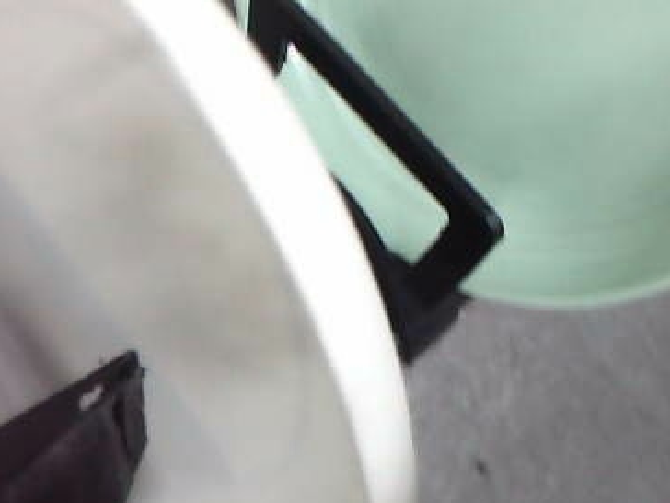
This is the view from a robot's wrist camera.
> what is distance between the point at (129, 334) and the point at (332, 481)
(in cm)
roughly 6.6 cm
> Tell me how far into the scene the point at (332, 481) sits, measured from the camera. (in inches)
roughly 6.9 in
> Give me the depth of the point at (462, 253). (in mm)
roughly 254 mm
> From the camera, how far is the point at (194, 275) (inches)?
roughly 7.3 in
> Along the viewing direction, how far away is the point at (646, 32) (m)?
roughly 0.237 m
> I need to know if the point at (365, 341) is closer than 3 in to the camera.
nope
